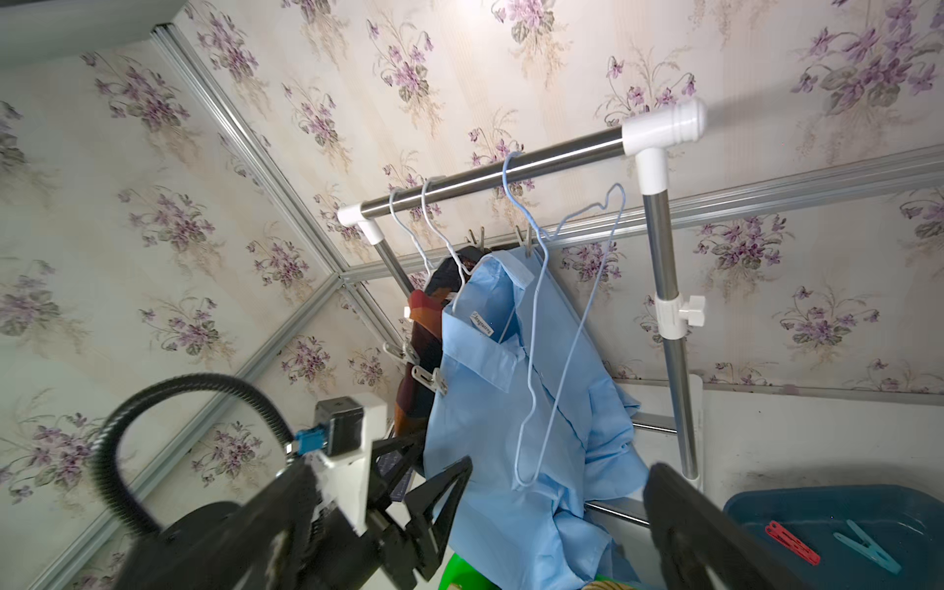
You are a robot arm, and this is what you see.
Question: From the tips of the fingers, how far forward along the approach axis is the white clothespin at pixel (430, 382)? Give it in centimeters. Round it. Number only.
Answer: 22

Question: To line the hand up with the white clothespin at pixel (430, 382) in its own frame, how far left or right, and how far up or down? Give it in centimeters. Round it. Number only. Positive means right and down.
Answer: [-5, 16]

